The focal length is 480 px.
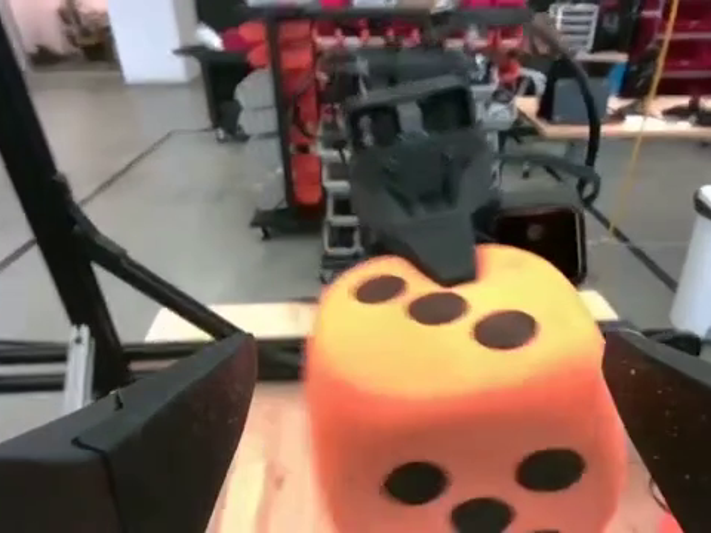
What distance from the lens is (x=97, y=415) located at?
6.8cm

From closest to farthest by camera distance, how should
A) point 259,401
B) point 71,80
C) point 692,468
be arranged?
point 692,468
point 259,401
point 71,80

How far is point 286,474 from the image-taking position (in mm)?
528

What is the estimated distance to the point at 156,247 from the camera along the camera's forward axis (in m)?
2.699

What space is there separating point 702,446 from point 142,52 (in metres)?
5.750

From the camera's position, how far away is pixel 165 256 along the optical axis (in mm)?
2616

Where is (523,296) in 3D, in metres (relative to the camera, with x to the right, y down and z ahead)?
(0.049, 0.009, 0.138)

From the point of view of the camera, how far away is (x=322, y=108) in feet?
7.889

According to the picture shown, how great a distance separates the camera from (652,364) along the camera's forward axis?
0.085 m

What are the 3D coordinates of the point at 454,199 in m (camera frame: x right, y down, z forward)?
(0.038, -0.026, 0.184)

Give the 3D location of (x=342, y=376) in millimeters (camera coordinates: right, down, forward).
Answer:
(-3, 30, 128)

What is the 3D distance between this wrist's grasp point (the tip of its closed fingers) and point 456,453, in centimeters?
3.3

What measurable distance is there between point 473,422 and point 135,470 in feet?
0.259

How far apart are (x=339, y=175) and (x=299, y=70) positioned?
604mm

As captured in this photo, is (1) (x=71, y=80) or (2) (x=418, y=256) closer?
(2) (x=418, y=256)

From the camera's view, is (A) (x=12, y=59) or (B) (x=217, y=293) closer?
(A) (x=12, y=59)

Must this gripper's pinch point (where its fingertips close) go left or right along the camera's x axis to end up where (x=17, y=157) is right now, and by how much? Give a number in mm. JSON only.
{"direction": "left", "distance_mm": 350}

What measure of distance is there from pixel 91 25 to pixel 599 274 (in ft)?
17.643

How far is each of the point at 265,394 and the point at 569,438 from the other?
0.556 m

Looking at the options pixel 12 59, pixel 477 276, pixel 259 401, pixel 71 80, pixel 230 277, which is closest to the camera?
pixel 477 276

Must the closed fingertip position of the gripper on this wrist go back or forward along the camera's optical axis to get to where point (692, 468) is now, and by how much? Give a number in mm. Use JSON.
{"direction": "back", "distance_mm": 32}

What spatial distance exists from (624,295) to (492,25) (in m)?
1.378

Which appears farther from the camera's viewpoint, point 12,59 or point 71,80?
point 71,80

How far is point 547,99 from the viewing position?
2033 mm

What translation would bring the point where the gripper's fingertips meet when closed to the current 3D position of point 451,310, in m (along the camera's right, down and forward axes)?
(0.011, -0.006, 0.031)

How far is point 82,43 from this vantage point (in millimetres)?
5145

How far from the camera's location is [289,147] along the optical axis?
255.8cm
